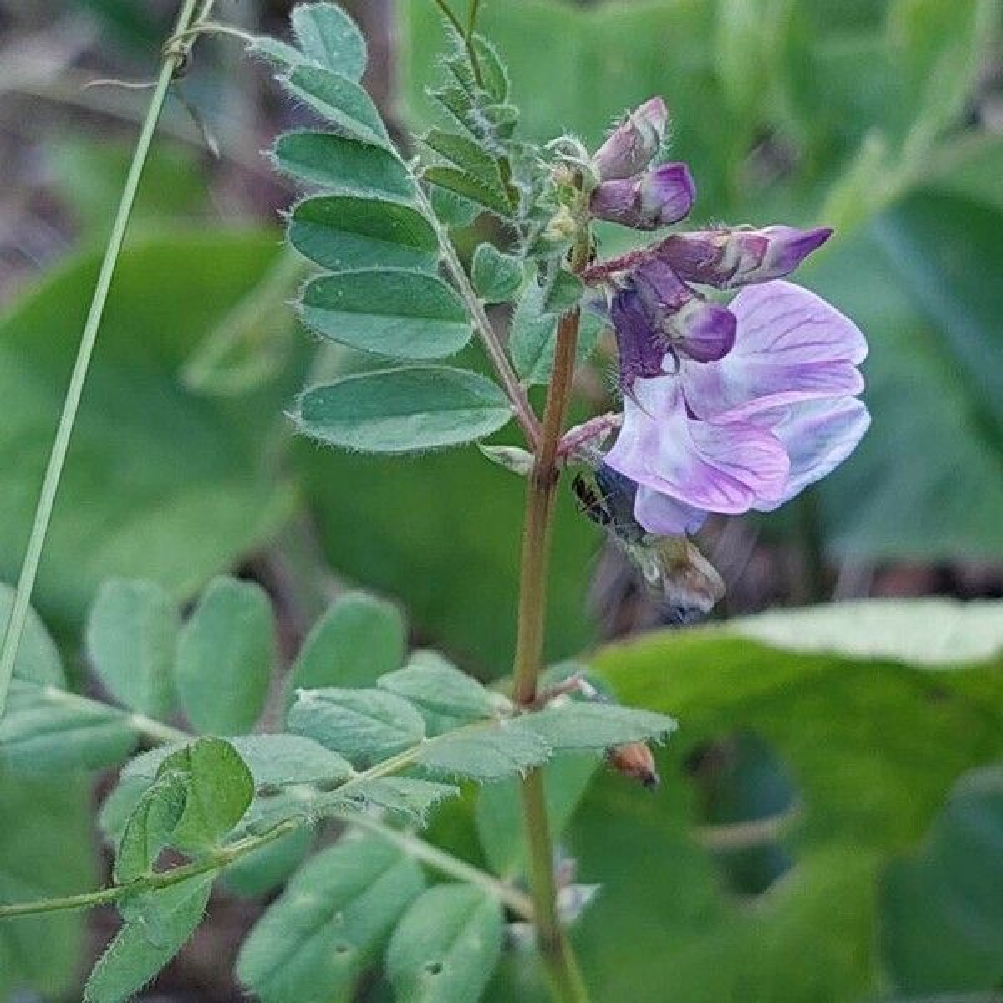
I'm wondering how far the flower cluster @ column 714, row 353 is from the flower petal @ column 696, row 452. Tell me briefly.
Approximately 0.8cm.
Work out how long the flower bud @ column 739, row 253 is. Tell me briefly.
1.3cm end to end.
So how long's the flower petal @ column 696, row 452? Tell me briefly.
around 1.3cm
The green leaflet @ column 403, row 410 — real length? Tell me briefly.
1.7cm end to end.
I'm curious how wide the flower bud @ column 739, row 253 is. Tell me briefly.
Looks like 0.4cm.
